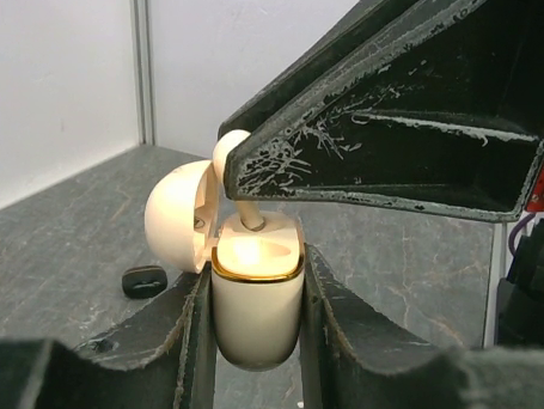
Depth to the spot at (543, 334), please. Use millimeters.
The camera is 493 mm from the spot at (543, 334).
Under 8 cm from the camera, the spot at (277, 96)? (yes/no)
No.
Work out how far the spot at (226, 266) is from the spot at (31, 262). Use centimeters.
It comes to 58.7 cm.
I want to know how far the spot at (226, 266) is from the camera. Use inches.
Its depth is about 4.2 in.
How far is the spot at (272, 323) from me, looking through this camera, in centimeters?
It's roughly 10.6 cm from the lens.
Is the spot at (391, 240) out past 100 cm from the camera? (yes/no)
No.
